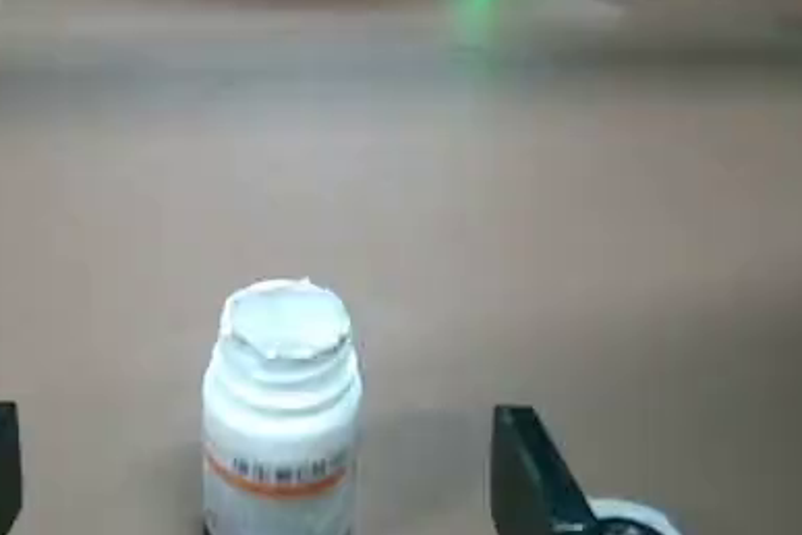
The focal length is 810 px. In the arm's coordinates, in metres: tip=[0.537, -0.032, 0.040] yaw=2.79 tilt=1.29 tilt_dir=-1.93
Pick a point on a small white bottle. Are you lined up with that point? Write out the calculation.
Small white bottle: pixel (282, 457)
Going straight down, the gripper lands at: (261, 427)
Error right in the picture: about 0.005 m
Error up in the picture: about -0.001 m
Picture right, in the arm's axes = (cos(yaw), sin(yaw)) = (cos(2.79), sin(2.79)) = (-0.939, 0.344)
Picture up, in the arm's axes = (-sin(yaw), cos(yaw)) = (-0.344, -0.939)
Move = error right * picture right + error up * picture up = 0.005 * (-0.939, 0.344) + (-0.001) * (-0.344, -0.939) = (-0.004, 0.003) m
Target = tip + move = (0.537, -0.032) + (-0.004, 0.003) = (0.533, -0.029) m
Distance to move = sqrt((-0.004)^2 + 0.003^2) = 0.005 m
Lined up (within 0.02 m)? 0.005 < 0.02, so yes
